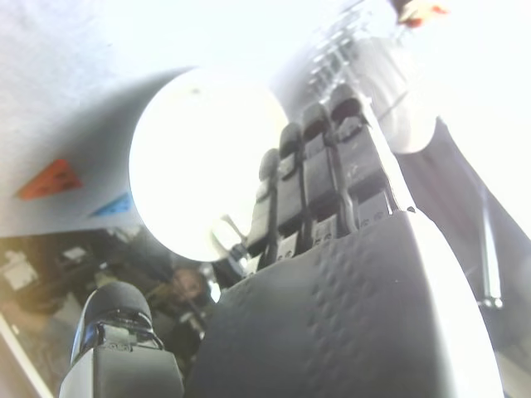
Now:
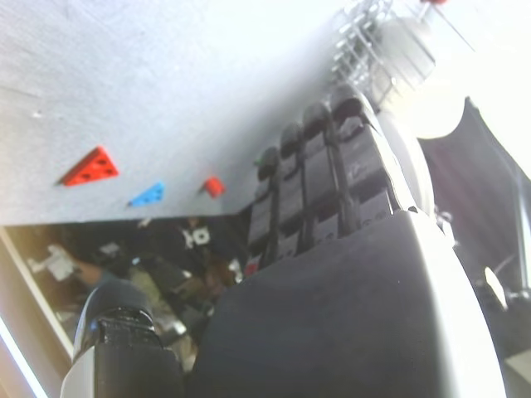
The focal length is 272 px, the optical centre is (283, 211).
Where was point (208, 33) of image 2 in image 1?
[182, 46]
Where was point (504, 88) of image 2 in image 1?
[471, 109]
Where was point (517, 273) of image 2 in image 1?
[481, 282]
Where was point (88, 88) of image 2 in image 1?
[47, 100]
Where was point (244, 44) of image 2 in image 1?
[220, 58]
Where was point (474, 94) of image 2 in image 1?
[444, 113]
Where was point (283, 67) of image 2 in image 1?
[260, 80]
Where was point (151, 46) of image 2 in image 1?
[119, 58]
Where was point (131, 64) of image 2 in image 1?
[97, 76]
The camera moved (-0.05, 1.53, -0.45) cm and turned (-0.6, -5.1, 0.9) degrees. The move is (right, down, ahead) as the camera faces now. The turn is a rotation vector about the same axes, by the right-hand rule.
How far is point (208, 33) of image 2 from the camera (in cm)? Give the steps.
Match in image 1: (182, 46)
Lens distortion: small
Corrected for the turn = (182, 46) rotated by (0.6, 5.1, -0.9) degrees = (206, 48)
Disparity in y = 48 - 33 = 15 px
Pixels from centre = 48 - 211 = -163 px
Depth = (focal length * move down - pixels from centre * move ahead) / disparity = (272 * 1.53 - (-163) * (-0.45)) / 15 = (416.16 - 73.35) / 15 = 342.81 / 15 = 22.9 cm
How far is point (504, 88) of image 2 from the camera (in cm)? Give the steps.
Match in image 1: (471, 109)
Lens distortion: small
Corrected for the turn = (471, 109) rotated by (0.6, 5.1, -0.9) degrees = (508, 95)
Disparity in y = 95 - 88 = 7 px, too small to triangulate
Depth by eye: about 43.4 cm
